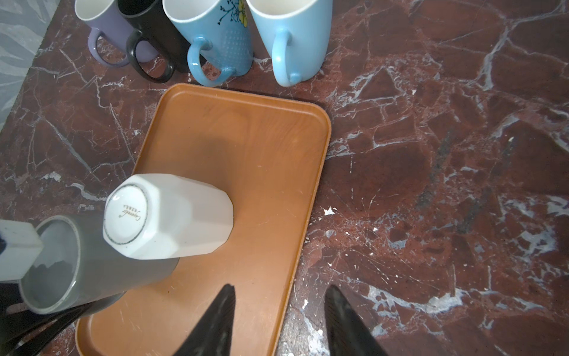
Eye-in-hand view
### Poking the lilac mug @ (101, 24) so it moves toward the image's vertical centre line: right or left side?
left

### After turning this image 90 degrees to the right, is the white faceted mug @ (172, 216) in the bottom or top half?
top

### If depth keying removed only the more distant of the lilac mug @ (101, 24) and the white faceted mug @ (172, 216), would the white faceted mug @ (172, 216) stay in the picture?
yes

### Suppose scene points in front of the lens get negative z values. Which object's z is the maximum of the two, the lilac mug @ (101, 24) or the white faceted mug @ (172, 216)?
the white faceted mug

### Splitting the photo into two halves along a vertical line through the gripper, is the lilac mug @ (101, 24) missing from the right or left part?
right

### From the camera's perspective, if the gripper moves sideways to knock the grey mug @ (117, 274) aside, is the gripper side closest to the grey mug @ (117, 274) its left or right?
left

